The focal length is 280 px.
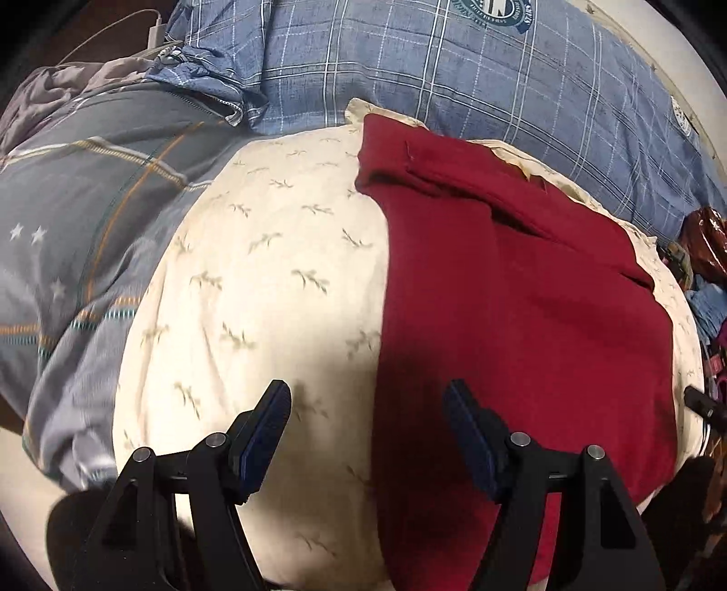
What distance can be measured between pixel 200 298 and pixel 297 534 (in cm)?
14.9

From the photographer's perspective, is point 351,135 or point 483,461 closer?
point 483,461

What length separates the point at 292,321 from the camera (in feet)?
0.512

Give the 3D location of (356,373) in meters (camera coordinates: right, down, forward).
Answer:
(-0.005, 0.035, 0.146)

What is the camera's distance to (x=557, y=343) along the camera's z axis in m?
0.163

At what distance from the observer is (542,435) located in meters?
0.125

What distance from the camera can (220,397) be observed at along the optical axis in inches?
5.12

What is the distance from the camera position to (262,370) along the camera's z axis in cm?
14.0

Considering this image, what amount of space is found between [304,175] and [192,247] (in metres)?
0.124

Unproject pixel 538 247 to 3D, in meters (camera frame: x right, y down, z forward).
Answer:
(0.152, -0.052, 0.211)

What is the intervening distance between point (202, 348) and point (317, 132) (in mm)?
304

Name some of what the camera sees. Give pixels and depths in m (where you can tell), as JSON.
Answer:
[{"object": "grey striped blanket", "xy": [82, 200]}, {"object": "cream leaf-print pillow", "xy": [255, 291], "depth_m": 0.164}, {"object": "blue plaid pillow", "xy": [454, 73], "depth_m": 0.295}, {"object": "white charger cable", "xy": [158, 16]}, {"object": "dark red garment", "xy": [513, 318], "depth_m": 0.166}]

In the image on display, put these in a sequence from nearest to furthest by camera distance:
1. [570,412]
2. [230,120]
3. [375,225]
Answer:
[570,412] → [375,225] → [230,120]

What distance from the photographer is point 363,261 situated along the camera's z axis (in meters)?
0.186

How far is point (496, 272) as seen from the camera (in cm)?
18.0

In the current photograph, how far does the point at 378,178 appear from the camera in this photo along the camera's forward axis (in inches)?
8.91

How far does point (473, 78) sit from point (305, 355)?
447mm

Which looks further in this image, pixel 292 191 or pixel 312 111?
pixel 312 111
